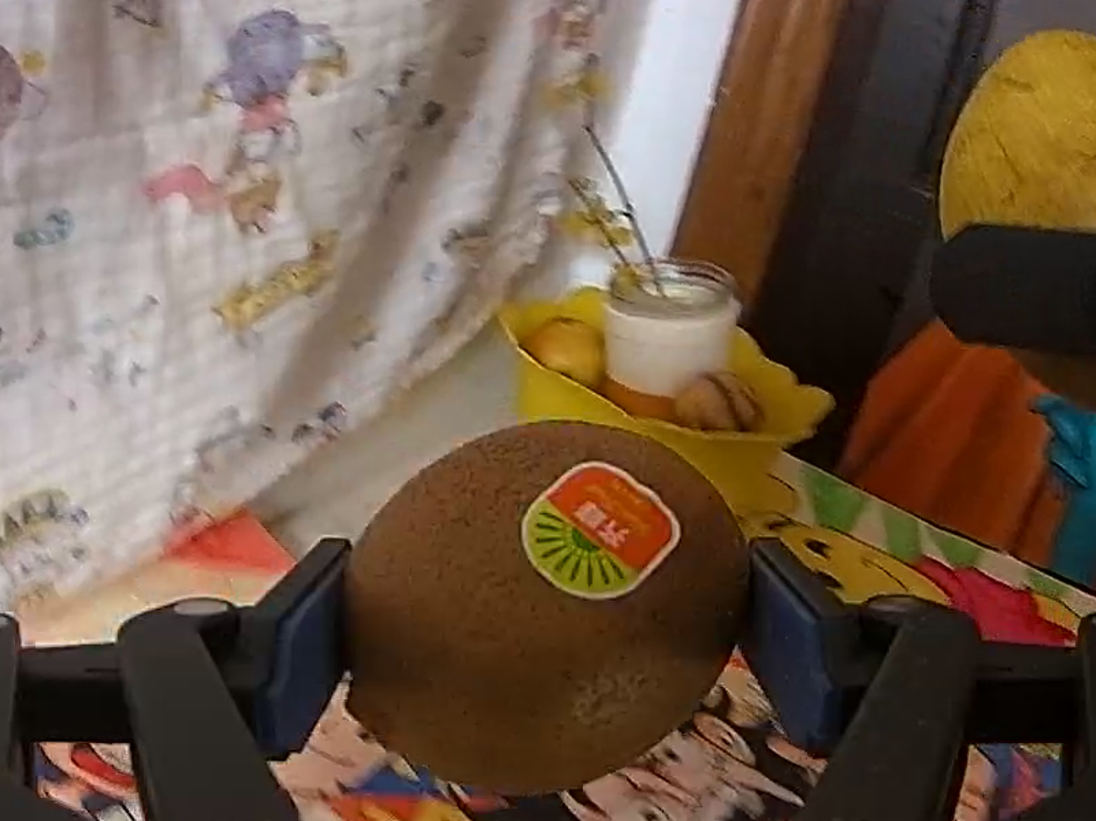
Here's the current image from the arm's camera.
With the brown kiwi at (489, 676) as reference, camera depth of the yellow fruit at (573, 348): farther.
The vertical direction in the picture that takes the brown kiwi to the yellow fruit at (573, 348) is up.
